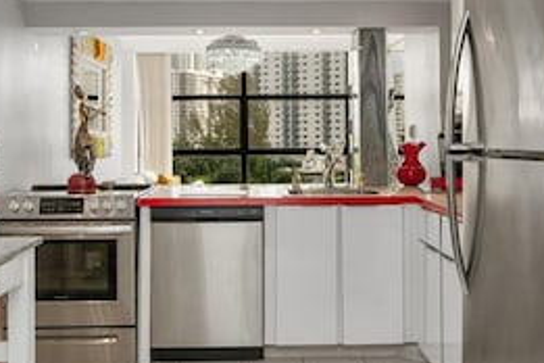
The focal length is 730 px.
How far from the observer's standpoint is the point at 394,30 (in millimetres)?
4719

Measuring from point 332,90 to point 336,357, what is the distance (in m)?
4.46

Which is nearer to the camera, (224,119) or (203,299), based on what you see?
(203,299)

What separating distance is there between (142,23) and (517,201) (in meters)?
3.32

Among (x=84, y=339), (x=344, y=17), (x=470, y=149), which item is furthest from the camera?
(x=344, y=17)

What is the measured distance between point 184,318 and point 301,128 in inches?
172

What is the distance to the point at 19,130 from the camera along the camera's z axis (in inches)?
176

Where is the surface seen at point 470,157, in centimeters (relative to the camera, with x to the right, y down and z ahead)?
(55, -7, 205)

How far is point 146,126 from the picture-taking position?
8.12m

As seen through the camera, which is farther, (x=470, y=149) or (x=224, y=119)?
(x=224, y=119)

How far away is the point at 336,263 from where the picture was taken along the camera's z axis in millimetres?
4106

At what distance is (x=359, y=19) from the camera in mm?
4657

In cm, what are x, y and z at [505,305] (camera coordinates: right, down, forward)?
(58, 31, 185)

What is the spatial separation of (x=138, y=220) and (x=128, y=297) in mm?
415

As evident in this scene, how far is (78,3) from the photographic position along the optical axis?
4.56 meters

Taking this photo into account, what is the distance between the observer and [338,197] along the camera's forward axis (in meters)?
4.11

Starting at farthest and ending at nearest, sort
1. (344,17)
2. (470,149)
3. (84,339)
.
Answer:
(344,17)
(84,339)
(470,149)

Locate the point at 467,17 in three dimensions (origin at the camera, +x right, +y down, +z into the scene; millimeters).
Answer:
(560, -469, 2066)

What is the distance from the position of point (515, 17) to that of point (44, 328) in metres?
3.05

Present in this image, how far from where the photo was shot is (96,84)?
6372mm

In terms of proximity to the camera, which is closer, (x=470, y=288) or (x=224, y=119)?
(x=470, y=288)

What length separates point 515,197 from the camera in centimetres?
177

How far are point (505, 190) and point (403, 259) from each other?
234 centimetres
